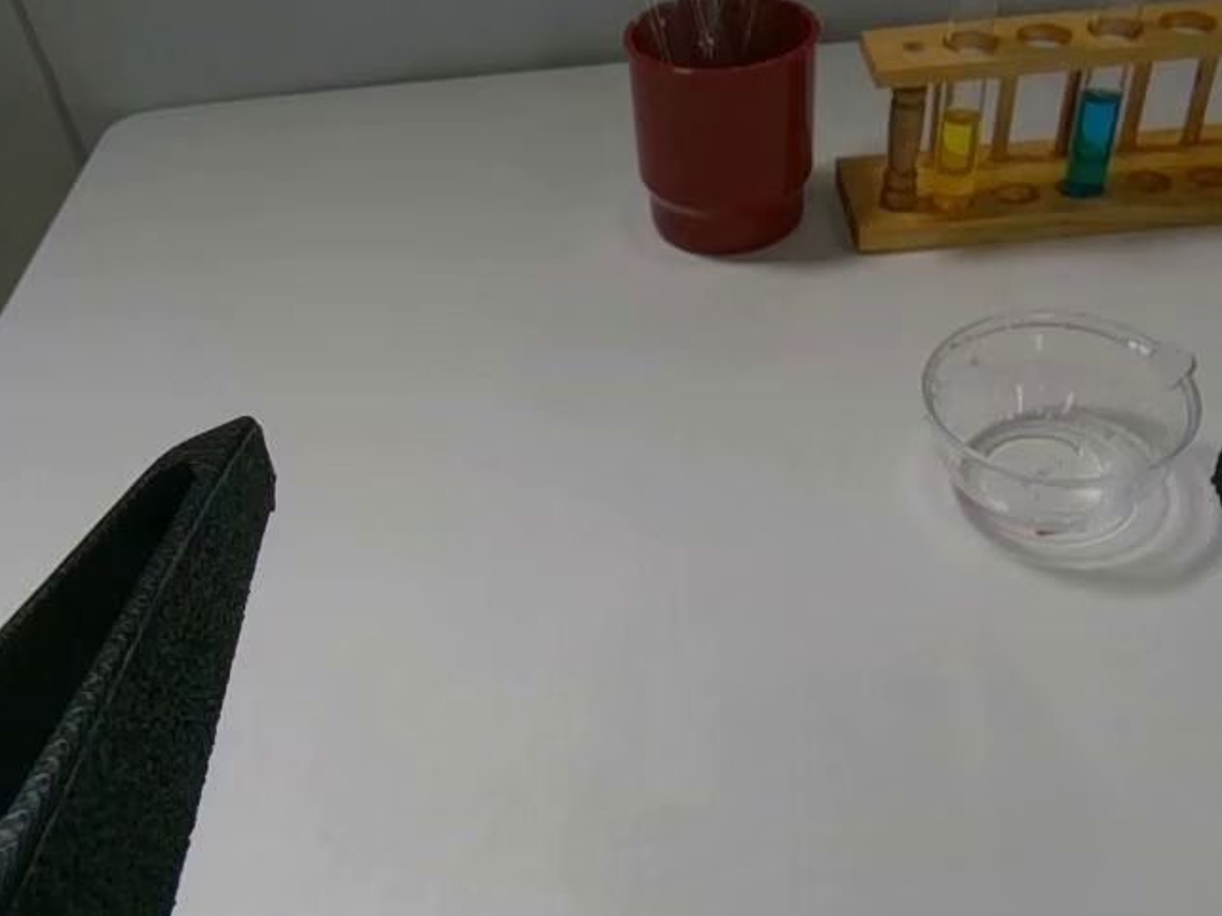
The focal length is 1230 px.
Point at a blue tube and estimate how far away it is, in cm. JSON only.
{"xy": [1089, 141], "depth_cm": 50.8}
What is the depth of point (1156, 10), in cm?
48.6
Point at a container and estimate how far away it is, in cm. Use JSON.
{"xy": [1059, 426], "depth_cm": 43.6}
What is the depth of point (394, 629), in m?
0.398
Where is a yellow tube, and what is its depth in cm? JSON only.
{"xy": [956, 141], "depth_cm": 51.3}
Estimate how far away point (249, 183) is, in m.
0.611
